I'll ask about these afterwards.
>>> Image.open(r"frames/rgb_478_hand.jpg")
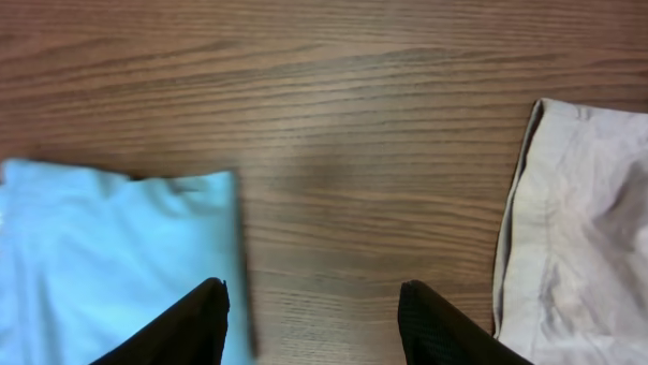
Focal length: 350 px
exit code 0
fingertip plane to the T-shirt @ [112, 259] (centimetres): 14.9
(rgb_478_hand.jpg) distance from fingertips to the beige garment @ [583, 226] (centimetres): 28.5
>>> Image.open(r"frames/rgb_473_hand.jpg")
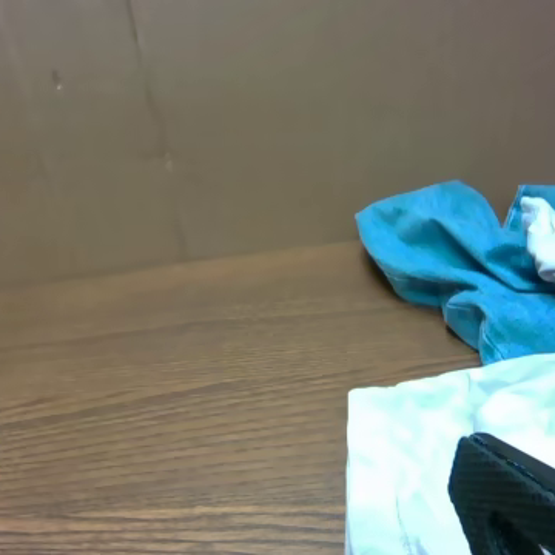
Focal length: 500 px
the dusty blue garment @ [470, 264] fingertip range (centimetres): 40.3
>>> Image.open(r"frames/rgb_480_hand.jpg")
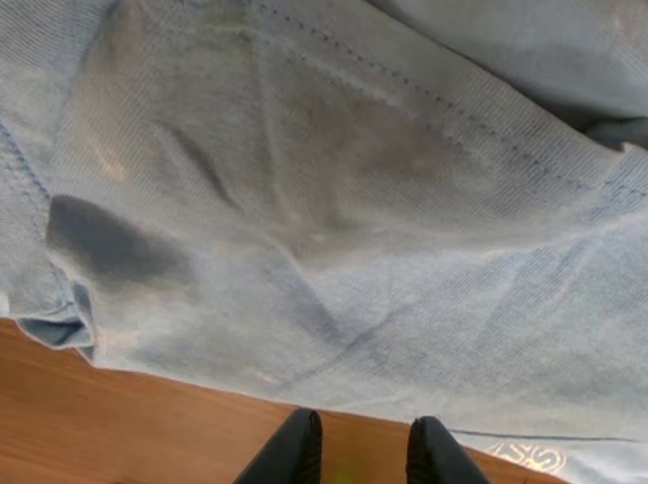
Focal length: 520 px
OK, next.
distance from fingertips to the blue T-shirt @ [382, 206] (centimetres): 5.4
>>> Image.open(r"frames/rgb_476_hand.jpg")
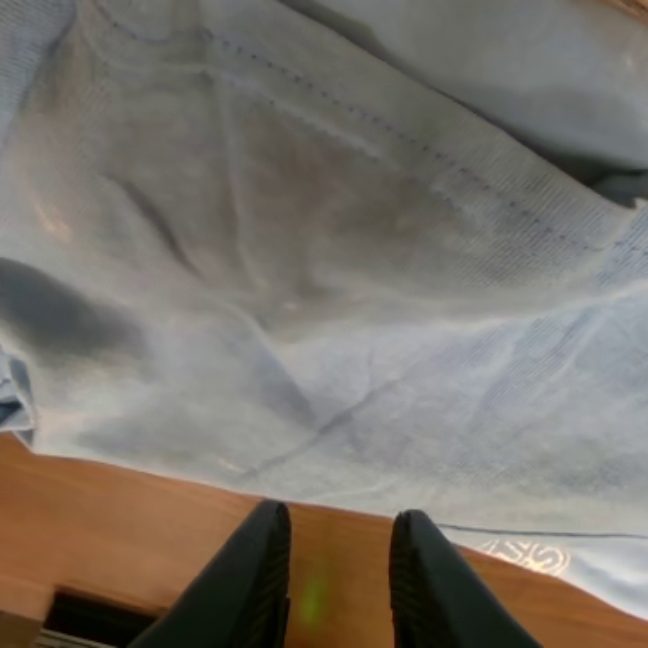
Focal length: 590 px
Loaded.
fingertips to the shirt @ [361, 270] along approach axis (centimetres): 4.4
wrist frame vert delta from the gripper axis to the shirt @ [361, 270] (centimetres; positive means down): -2.9
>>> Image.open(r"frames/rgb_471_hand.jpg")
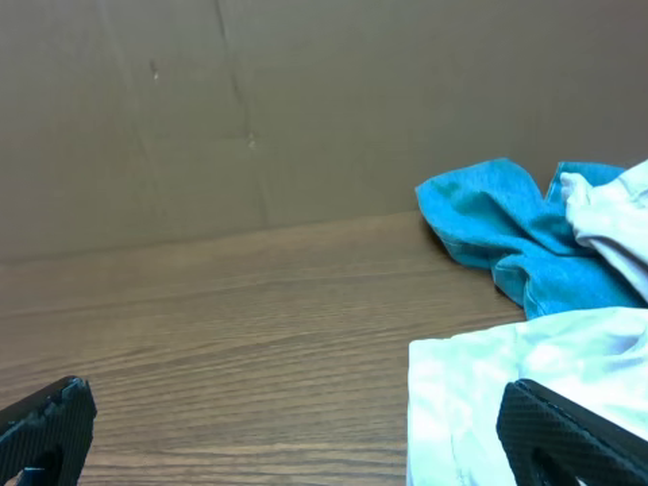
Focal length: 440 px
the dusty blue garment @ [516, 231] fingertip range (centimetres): 40.0
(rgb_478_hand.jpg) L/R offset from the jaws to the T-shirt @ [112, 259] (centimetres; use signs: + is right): -16.0
